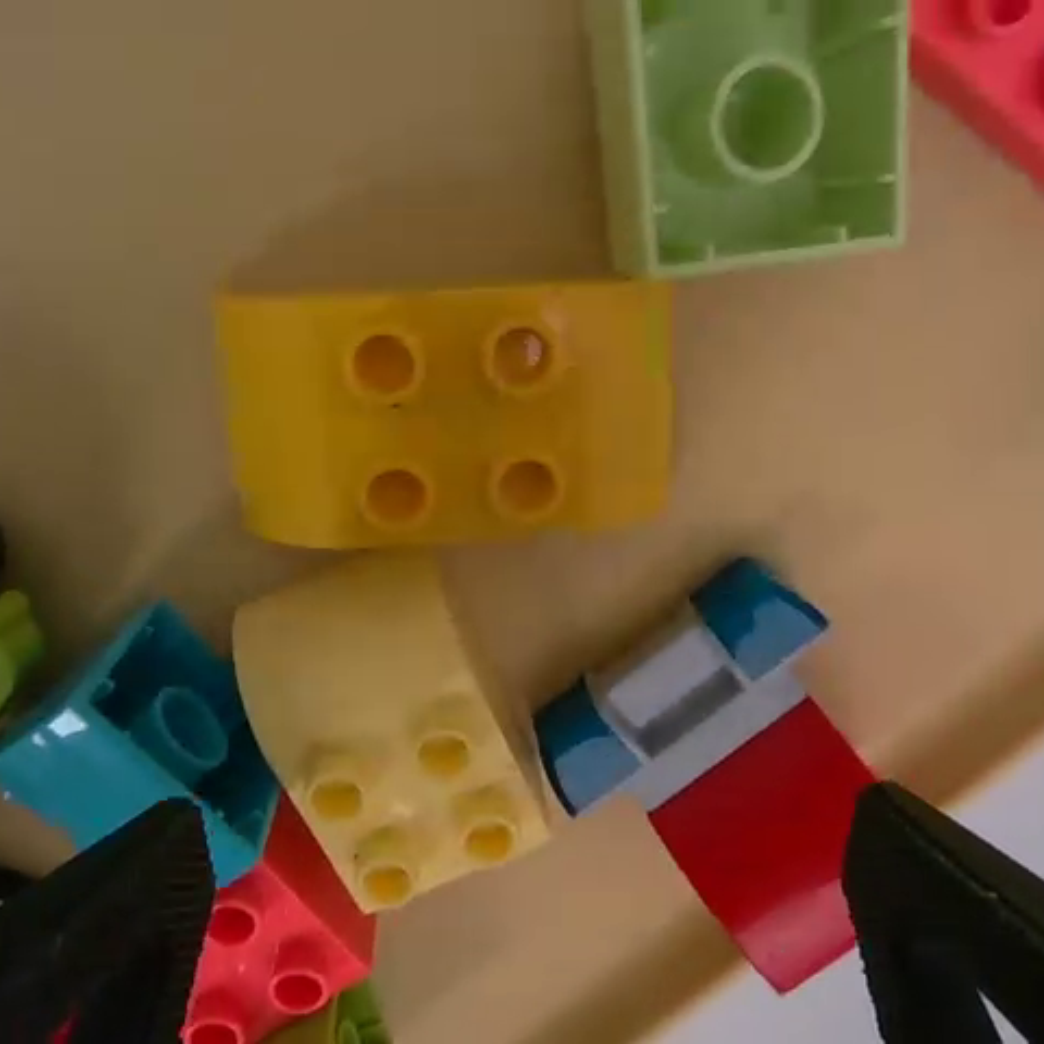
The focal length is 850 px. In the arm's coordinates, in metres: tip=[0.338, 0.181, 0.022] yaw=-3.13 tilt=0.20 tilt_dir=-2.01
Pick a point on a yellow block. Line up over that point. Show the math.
Yellow block: pixel (444, 416)
Spot straight below the gripper: (508, 697)
Gap right in the image ≈ -0.008 m
Gap up in the image ≈ 0.044 m
Image right, in the arm's axes = (cos(yaw), sin(yaw)) = (cos(-3.13), sin(-3.13)) = (-1.000, -0.012)
Image up, in the arm's axes = (-sin(yaw), cos(yaw)) = (0.012, -1.000)
Move = gap right × image right + gap up × image up = -0.008 × (-1.000, -0.012) + 0.044 × (0.012, -1.000) = (0.009, -0.044) m
Target = tip + move = (0.338, 0.181) + (0.009, -0.044) = (0.347, 0.137) m
Distance to move = √(0.009² + (-0.044)²) = 0.045 m
Lined up to begin with (within 0.02 m)? 0.045 ≥ 0.02, so no
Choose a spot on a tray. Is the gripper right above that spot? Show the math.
Tray: pixel (9, 196)
Spot straight below the gripper: (508, 697)
Gap right in the image ≈ -0.066 m
Gap up in the image ≈ 0.073 m
Image right, in the arm's axes = (cos(yaw), sin(yaw)) = (cos(-3.13), sin(-3.13)) = (-1.000, -0.012)
Image up, in the arm's axes = (-sin(yaw), cos(yaw)) = (0.012, -1.000)
Move = gap right × image right + gap up × image up = -0.066 × (-1.000, -0.012) + 0.073 × (0.012, -1.000) = (0.067, -0.072) m
Target = tip + move = (0.338, 0.181) + (0.067, -0.072) = (0.405, 0.109) m
Distance to move = √(0.067² + (-0.072)²) = 0.098 m
Lined up (within 0.02 m)? 0.098 ≥ 0.02, so no
